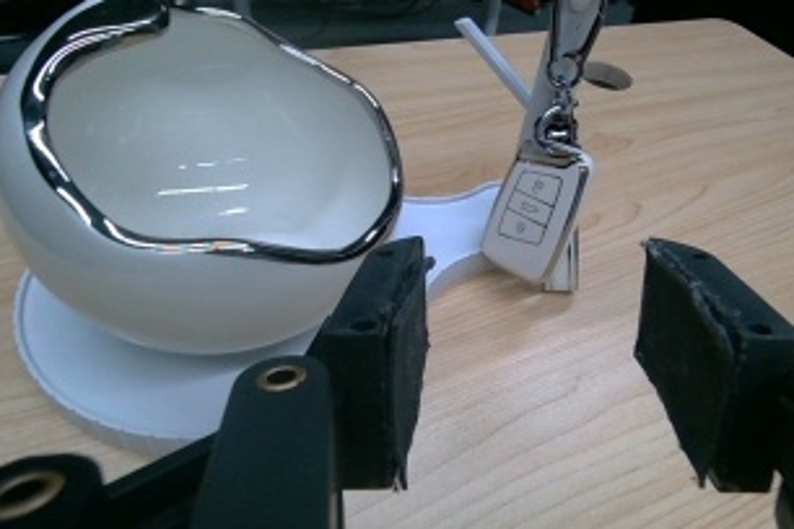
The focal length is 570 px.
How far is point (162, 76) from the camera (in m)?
0.226
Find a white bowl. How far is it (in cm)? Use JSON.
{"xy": [198, 177], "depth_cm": 24.5}
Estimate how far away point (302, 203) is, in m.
0.271
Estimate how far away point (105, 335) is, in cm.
22.2
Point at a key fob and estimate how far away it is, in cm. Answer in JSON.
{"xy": [530, 221], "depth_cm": 25.9}
